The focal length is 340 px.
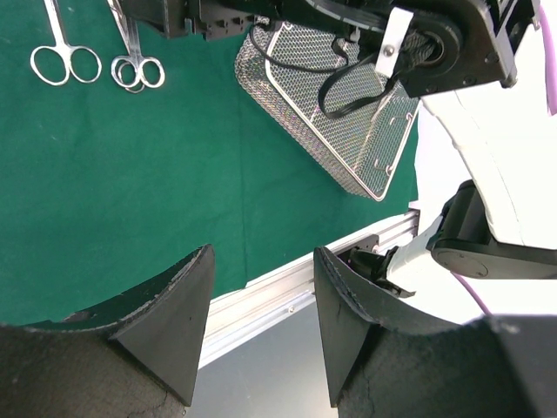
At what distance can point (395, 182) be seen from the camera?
2.501ft

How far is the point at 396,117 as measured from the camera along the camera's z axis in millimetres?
644

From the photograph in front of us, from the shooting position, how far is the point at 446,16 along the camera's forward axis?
0.17m

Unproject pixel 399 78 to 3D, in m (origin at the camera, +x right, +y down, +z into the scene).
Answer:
(0.071, -0.078, 0.197)

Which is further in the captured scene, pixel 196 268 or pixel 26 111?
pixel 26 111

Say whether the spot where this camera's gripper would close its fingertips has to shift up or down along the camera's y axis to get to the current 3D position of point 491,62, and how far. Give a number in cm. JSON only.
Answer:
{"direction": "up", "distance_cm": 9.4}

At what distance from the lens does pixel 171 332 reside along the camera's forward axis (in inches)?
3.54

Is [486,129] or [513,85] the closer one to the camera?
[513,85]

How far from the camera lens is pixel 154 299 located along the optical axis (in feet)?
0.28

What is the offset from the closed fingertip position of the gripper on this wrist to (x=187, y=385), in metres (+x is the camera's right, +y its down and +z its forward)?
(-0.023, 0.037, -0.042)

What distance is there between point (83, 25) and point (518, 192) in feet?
1.26

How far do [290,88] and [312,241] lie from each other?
0.831ft

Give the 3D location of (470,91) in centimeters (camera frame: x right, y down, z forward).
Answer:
(11.5, -7.2, 20.0)

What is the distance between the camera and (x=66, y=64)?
295 mm

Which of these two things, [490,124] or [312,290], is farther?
[312,290]

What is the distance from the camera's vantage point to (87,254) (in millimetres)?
338

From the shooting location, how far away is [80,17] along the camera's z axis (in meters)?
0.30

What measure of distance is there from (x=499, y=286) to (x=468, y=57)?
29.20 inches

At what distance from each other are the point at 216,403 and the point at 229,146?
0.38 metres

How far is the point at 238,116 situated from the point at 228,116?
0.01 meters

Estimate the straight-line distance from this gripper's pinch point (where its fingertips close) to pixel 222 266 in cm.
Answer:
32.3

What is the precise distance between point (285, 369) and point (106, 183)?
45.6cm

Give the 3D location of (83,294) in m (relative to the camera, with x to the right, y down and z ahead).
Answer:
(-0.194, 0.082, 0.342)

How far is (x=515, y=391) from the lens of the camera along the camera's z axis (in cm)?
3.0

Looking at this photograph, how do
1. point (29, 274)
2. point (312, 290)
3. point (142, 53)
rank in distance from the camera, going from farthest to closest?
point (312, 290), point (142, 53), point (29, 274)

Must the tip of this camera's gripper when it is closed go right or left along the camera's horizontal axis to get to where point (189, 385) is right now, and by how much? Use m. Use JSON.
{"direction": "left", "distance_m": 0.023}

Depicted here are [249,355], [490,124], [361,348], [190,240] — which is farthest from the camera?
[249,355]
